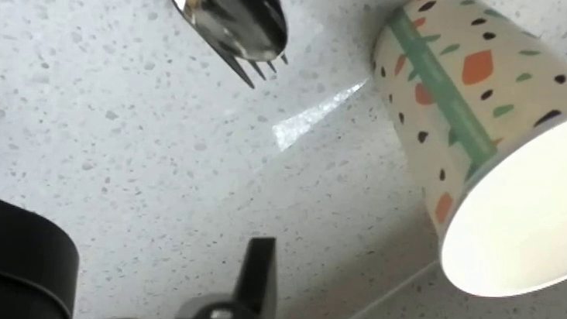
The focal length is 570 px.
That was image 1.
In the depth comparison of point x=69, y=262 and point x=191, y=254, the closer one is point x=69, y=262.
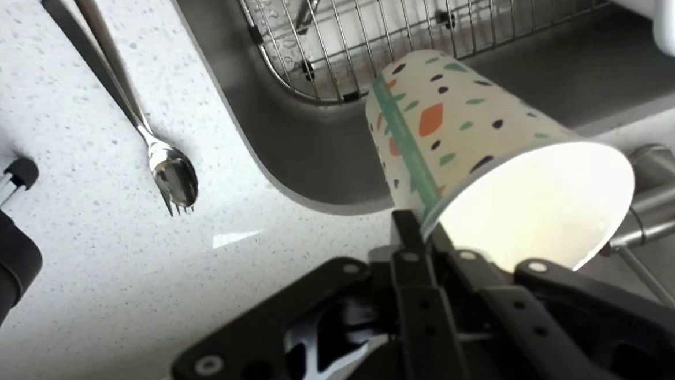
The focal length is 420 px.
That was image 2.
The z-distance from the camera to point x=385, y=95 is 21 cm.
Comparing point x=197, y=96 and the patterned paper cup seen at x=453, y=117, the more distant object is point x=197, y=96.
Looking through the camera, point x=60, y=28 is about 27 cm away.
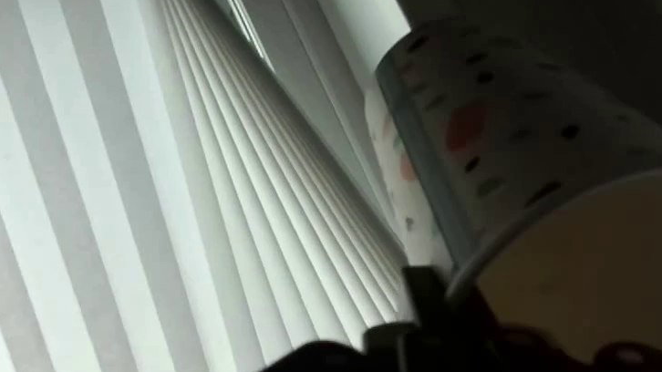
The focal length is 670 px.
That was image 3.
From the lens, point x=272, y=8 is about 58 cm away.
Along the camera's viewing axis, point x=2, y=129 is 44 cm out.
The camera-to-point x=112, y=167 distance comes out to 46 cm.
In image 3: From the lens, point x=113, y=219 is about 45 cm away.
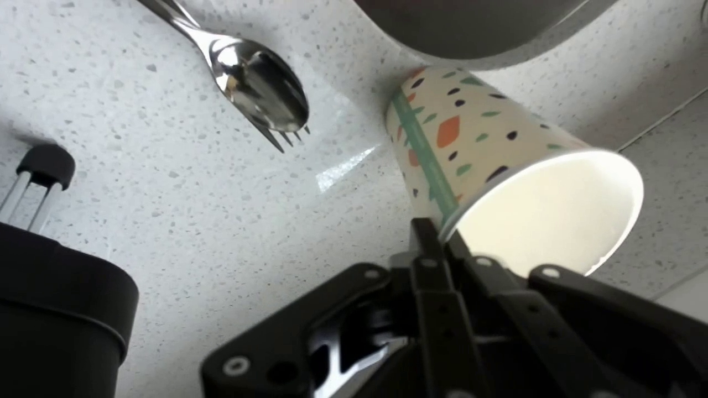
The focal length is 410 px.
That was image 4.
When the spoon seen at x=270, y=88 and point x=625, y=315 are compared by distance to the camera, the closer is point x=625, y=315.
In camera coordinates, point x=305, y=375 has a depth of 9 cm.
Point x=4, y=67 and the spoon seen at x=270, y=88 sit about 11 cm from each other.
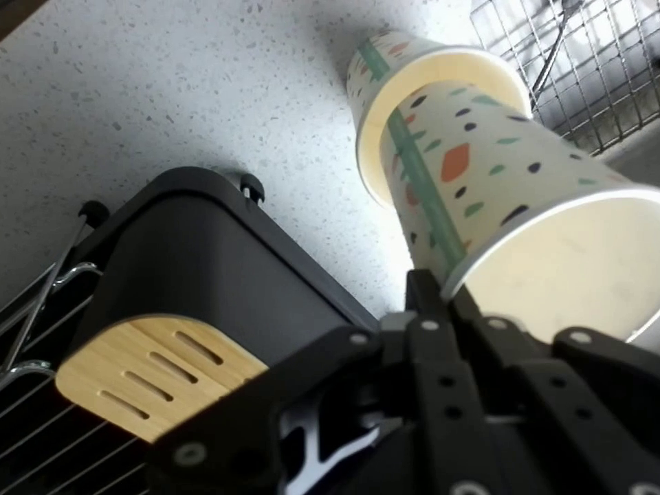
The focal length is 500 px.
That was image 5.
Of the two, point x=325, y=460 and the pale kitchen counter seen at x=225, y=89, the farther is the pale kitchen counter seen at x=225, y=89.
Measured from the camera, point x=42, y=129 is 32 cm away.
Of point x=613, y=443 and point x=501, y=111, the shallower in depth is point x=613, y=443.
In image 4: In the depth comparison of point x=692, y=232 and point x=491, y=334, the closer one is point x=491, y=334.
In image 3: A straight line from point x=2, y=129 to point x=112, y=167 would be 7 cm long.
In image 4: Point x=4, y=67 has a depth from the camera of 17 cm.
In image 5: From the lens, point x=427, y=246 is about 16 cm away.
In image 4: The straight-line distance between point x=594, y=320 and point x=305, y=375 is 8 cm.
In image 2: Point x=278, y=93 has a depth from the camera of 55 cm.
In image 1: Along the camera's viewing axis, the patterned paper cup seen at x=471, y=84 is 19 cm out.
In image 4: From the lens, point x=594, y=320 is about 11 cm away.
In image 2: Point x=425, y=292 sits 10 cm from the camera.
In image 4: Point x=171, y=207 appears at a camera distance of 24 cm.
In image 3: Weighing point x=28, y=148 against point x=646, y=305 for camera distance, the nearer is point x=646, y=305.
